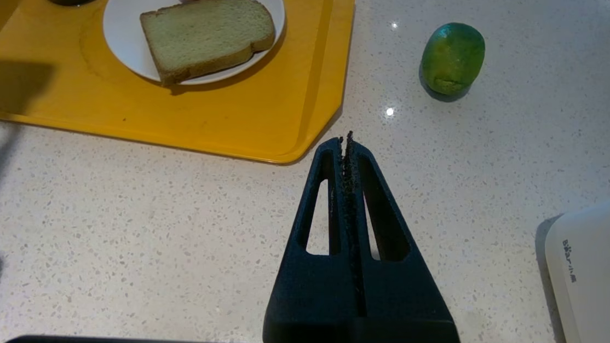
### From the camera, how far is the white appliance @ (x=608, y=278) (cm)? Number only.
23.6

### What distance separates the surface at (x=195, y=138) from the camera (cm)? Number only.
34.0

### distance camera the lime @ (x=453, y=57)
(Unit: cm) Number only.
33.1

